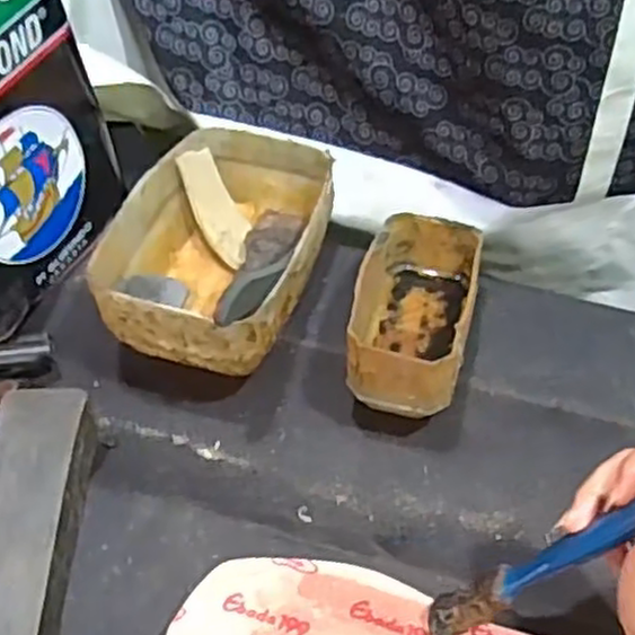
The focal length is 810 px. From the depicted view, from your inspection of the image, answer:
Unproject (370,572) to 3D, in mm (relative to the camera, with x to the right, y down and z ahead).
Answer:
(31, 145, 449)

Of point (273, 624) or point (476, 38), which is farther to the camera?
point (476, 38)

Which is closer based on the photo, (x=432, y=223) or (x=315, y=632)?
(x=315, y=632)

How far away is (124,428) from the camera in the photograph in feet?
1.89

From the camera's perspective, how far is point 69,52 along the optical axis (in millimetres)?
553

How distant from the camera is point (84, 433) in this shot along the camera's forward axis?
0.50 metres

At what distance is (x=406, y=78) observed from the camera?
69.2 centimetres

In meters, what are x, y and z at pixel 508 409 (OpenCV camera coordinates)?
(0.129, 0.062, 0.530)

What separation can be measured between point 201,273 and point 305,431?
14.3 cm

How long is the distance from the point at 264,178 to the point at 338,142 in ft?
0.53

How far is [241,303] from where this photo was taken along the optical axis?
0.48 meters

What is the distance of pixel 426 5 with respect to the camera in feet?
2.11

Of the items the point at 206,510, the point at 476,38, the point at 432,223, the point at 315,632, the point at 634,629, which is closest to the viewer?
the point at 634,629

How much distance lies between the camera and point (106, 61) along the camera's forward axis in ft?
2.39

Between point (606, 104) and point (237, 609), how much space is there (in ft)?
1.55

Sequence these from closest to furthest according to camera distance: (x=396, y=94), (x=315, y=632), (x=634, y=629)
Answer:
(x=634, y=629) → (x=315, y=632) → (x=396, y=94)

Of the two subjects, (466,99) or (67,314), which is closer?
(67,314)

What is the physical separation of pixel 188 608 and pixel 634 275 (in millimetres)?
557

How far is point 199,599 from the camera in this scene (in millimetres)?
432

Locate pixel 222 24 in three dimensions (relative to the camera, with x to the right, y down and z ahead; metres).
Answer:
(-0.082, -0.263, 0.753)

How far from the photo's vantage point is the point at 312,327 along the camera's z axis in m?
0.57

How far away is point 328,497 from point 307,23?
404mm

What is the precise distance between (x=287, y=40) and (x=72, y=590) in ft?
1.65
